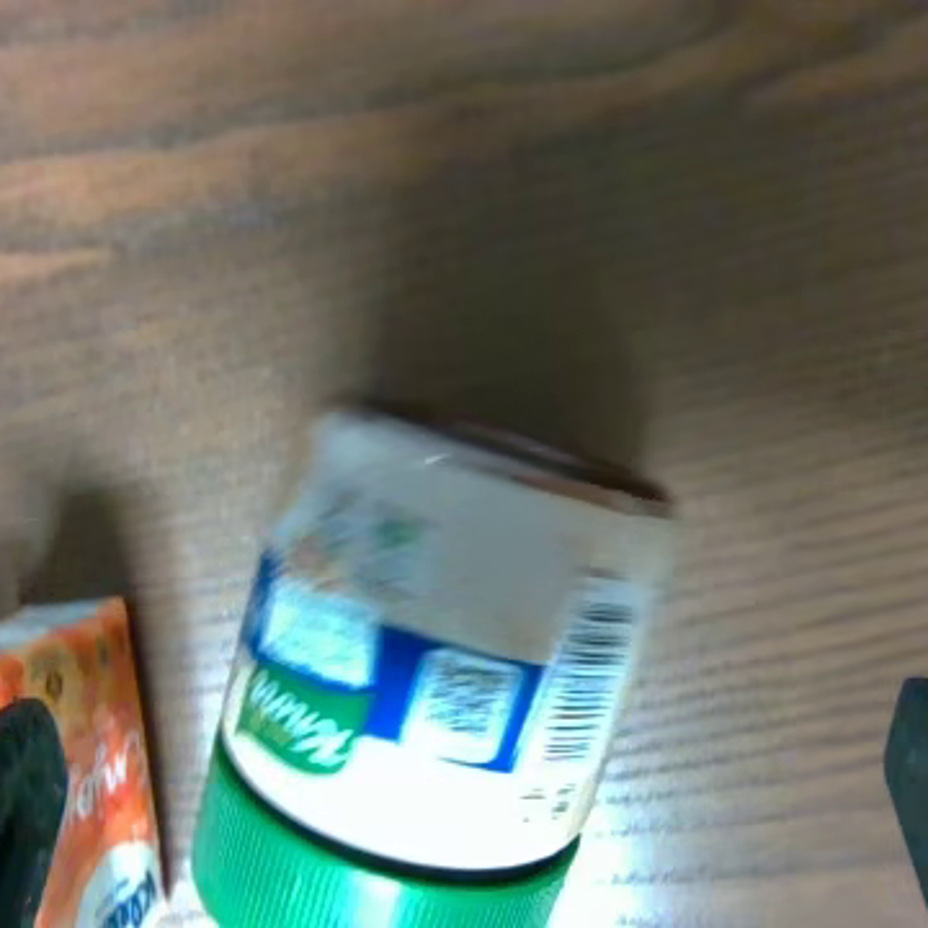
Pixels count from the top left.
Q: how far left or right do the fingers have to go to be in line with the green lid
In cm, please.
A: 2.6 centimetres to the left
Q: What forward distance along the gripper's axis separates the fingertips from the green lid (cm)?
A: approx. 1.0 centimetres
Q: by how far is the green lid above or below the gripper axis in the wrist cam image
In cm, please.
A: 3.1 centimetres down
